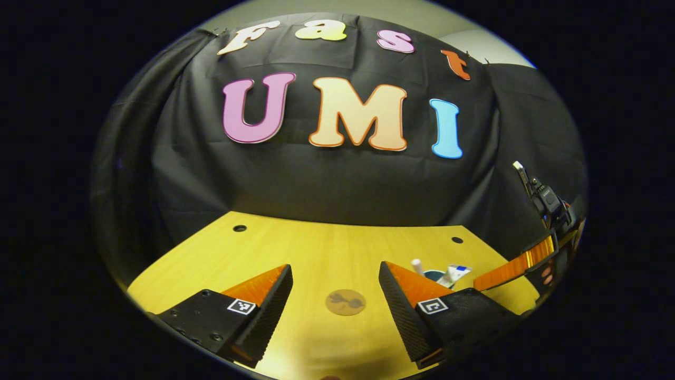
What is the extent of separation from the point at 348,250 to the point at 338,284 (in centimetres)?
15.8

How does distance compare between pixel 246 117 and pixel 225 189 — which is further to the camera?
pixel 225 189

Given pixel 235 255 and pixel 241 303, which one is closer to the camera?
pixel 241 303

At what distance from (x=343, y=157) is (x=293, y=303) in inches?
20.35

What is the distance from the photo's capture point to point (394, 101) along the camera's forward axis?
51.9cm

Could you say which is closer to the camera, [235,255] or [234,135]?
[235,255]

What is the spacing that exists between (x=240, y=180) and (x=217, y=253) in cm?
32.6

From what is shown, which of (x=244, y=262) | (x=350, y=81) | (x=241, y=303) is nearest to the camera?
(x=241, y=303)

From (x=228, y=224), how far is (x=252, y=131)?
0.399 meters

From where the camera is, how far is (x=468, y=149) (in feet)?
1.877

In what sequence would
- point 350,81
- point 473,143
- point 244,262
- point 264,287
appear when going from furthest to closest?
1. point 473,143
2. point 350,81
3. point 244,262
4. point 264,287

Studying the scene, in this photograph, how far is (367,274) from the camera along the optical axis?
36.7cm

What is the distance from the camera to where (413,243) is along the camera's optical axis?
521 mm

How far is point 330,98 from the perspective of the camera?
499 mm

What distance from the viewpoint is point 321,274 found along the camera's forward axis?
0.360m

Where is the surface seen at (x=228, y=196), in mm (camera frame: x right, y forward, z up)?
(-446, 588, -11)

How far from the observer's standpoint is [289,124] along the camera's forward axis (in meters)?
0.520

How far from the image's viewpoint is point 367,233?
59.5 cm

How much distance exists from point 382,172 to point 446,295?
573 mm

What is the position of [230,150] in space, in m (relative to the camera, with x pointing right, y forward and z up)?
(-0.400, 0.520, 0.185)

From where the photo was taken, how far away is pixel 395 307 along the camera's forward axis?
8.5cm

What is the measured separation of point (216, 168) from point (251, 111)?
11.26 inches

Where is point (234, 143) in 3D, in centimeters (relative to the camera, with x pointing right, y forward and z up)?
(-38.0, 51.5, 20.9)
